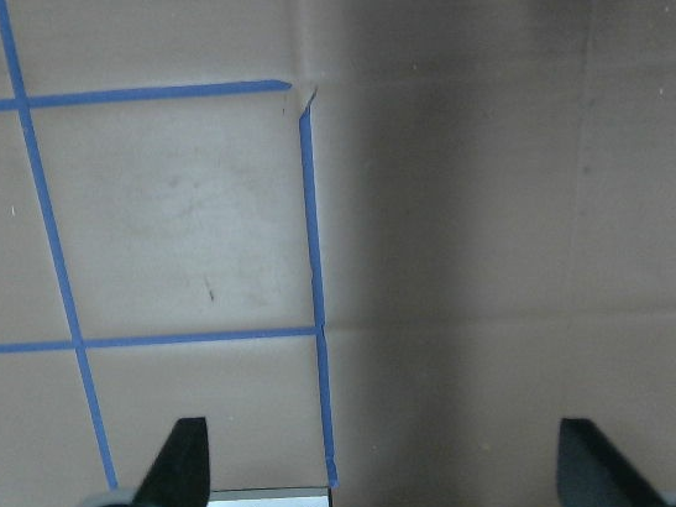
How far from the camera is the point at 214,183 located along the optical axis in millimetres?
512

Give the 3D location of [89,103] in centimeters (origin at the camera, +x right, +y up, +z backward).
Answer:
(-21.3, 12.9, -48.6)

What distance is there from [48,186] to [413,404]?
0.41 metres

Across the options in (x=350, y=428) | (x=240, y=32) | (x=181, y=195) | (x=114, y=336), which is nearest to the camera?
(x=240, y=32)

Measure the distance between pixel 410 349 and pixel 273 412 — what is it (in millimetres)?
157

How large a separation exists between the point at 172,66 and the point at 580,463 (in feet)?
1.46

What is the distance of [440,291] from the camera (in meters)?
0.55

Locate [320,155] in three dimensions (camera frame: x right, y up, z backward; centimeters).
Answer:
(-1.5, 8.7, -50.6)

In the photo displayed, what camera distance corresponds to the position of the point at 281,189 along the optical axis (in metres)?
0.52

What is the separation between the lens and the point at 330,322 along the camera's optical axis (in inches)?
22.05

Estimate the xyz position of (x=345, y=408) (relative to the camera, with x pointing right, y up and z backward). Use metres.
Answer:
(0.008, -0.160, -0.593)

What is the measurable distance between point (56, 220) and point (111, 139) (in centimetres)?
9.6

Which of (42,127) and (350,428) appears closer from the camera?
(42,127)

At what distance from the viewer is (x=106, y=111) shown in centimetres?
48.9

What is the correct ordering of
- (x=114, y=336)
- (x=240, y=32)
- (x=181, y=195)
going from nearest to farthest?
(x=240, y=32), (x=181, y=195), (x=114, y=336)

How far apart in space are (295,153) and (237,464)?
1.116 feet

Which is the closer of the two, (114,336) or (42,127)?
(42,127)

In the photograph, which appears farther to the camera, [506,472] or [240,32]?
[506,472]

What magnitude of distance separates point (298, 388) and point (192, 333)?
0.12 metres

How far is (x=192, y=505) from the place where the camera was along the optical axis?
5.13 inches

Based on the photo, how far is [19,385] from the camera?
0.58m

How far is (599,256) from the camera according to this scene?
21.37 inches

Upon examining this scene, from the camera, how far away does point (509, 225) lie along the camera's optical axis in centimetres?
53.1
